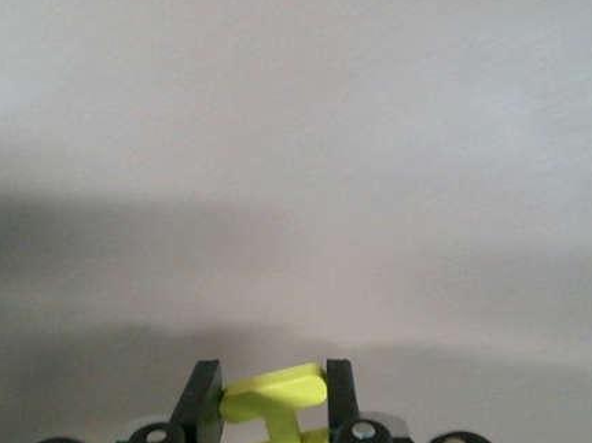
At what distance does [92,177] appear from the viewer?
8.55 inches

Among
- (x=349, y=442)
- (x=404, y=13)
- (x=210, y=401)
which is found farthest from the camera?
(x=404, y=13)

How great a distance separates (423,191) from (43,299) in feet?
0.533

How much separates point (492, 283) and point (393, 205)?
0.053m

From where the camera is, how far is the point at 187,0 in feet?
0.690

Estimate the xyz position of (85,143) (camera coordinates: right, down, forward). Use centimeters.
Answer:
(-8.5, -3.2, 21.6)

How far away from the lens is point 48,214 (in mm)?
218

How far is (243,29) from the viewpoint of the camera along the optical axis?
0.693ft

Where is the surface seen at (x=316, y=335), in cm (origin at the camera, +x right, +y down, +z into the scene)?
(0.9, 4.7, 22.3)

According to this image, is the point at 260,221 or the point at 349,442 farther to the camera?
the point at 260,221

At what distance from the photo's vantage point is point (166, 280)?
22.1 centimetres

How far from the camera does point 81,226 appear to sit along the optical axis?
21.9cm

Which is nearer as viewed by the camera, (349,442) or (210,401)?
(349,442)

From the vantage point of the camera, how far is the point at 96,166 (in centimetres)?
21.7

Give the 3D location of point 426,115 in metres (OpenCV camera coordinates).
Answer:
(0.053, -0.043, 0.214)

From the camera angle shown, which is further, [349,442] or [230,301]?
[230,301]

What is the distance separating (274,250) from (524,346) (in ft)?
0.367

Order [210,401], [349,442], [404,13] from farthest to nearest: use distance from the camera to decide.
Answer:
[404,13], [210,401], [349,442]

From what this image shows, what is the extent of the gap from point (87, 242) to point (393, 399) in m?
0.143

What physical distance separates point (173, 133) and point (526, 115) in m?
0.145

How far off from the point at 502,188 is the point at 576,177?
3.1cm

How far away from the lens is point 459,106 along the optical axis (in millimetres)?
213

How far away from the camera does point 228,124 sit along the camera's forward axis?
8.46 inches
